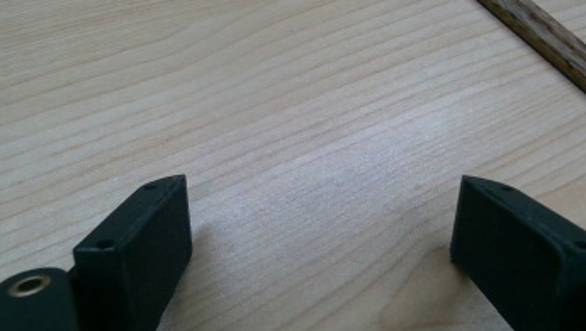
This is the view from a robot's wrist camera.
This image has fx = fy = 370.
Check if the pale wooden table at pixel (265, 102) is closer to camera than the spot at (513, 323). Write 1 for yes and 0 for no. 0
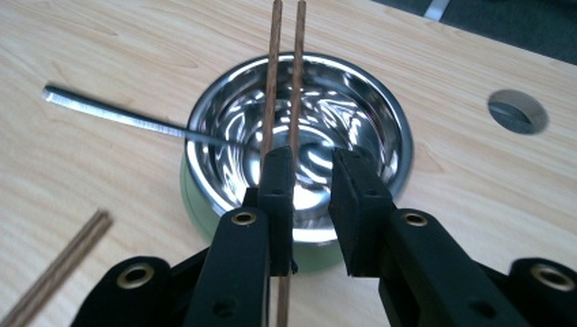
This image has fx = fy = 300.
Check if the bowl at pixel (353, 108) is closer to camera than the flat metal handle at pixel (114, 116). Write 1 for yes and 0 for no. 1
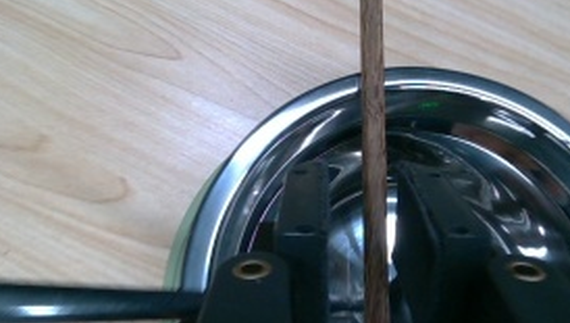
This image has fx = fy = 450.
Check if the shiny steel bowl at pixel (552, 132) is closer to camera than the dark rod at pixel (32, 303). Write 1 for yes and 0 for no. 0
